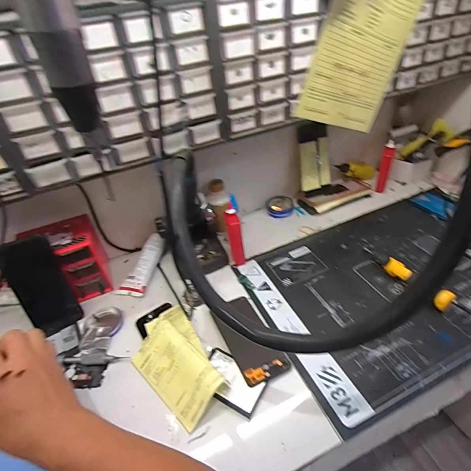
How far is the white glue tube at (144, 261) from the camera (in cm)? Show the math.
Opposite edges: (161, 236), (124, 295)
True span across the view ≈ 13.4 cm
Apparent span = √((161 - 124)² + (295 - 236)²) = 70 px
Focal length ≈ 320 px
Distance = focal length · true span / apparent span = 320 · 13.4 / 70 = 61.3 cm
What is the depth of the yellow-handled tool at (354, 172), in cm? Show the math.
Opposite edges: (333, 166), (375, 174)
True span across the view ≈ 10.5 cm
Apparent span = √((375 - 333)² + (174 - 166)²) = 43 px
Distance = focal length · true span / apparent span = 320 · 10.5 / 43 = 78.1 cm
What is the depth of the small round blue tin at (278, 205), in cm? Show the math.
Opposite edges: (265, 207), (294, 207)
True span across the view ≈ 6.8 cm
Apparent span = 294 - 265 = 29 px
Distance = focal length · true span / apparent span = 320 · 6.8 / 29 = 75.0 cm
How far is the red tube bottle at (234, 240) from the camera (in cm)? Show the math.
Opposite edges: (230, 207), (239, 265)
True span across the view ≈ 11.1 cm
Apparent span = √((239 - 230)² + (265 - 207)²) = 59 px
Distance = focal length · true span / apparent span = 320 · 11.1 / 59 = 60.2 cm
